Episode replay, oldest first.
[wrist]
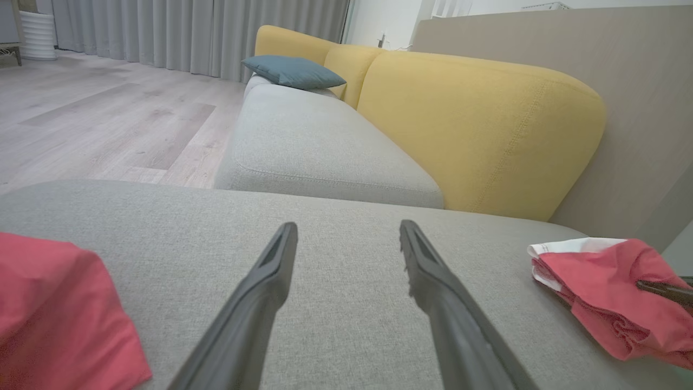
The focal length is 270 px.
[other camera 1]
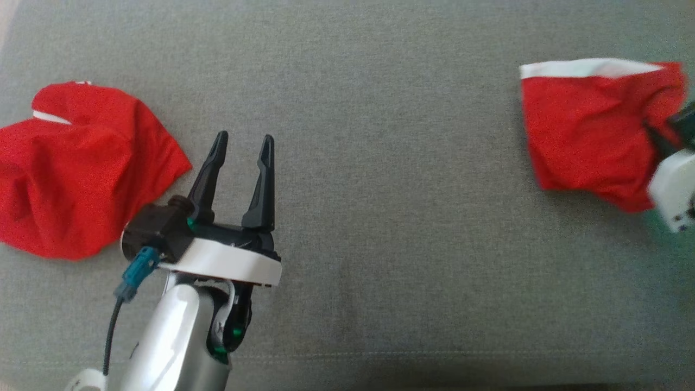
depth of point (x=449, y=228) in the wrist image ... 414 millimetres
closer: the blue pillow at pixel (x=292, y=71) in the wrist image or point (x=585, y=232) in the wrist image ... Point (x=585, y=232) in the wrist image
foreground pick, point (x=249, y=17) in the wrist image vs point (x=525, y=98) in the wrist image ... Point (x=525, y=98) in the wrist image
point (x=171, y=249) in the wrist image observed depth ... 246 millimetres
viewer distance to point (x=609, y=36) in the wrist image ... 651 millimetres
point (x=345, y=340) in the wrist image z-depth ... 206 millimetres
